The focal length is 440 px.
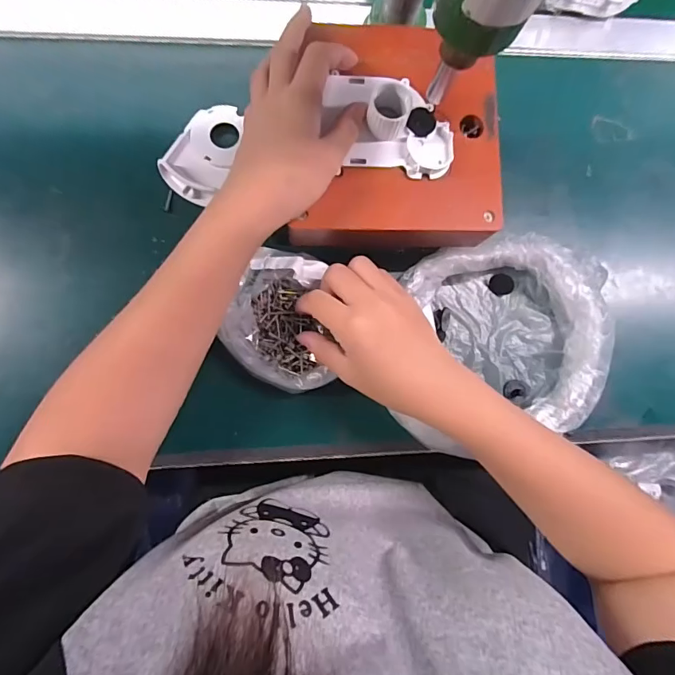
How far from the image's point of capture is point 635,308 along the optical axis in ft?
1.277

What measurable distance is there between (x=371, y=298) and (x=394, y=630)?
0.636ft

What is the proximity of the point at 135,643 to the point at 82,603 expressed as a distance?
0.121ft

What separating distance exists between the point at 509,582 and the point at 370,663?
0.101 m

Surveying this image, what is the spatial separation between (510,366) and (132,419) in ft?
0.956

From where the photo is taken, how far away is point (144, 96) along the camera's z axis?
1.277ft

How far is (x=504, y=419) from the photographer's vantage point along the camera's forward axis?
0.301 meters

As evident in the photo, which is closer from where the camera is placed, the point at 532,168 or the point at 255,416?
the point at 255,416

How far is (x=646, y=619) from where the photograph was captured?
0.911 ft

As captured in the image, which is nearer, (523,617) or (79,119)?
(523,617)

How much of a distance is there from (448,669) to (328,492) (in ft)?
0.480

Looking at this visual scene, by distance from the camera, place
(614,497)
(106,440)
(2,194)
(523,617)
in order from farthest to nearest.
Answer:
(2,194), (614,497), (106,440), (523,617)

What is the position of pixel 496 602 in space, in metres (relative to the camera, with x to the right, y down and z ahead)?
(0.088, 0.147, 0.250)

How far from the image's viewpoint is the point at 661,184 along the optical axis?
400 mm

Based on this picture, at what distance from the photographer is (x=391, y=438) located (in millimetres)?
360

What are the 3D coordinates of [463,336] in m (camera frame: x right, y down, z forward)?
(0.106, -0.001, 0.373)

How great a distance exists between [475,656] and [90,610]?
7.30 inches

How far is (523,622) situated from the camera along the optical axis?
238 mm

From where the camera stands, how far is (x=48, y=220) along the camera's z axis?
0.351 meters

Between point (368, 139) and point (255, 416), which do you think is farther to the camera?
point (255, 416)

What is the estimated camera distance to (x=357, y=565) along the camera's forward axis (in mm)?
277

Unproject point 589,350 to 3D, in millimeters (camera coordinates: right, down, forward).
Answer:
(204, 10, 358)

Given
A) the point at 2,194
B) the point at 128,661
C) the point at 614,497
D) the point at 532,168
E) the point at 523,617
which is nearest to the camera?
the point at 128,661
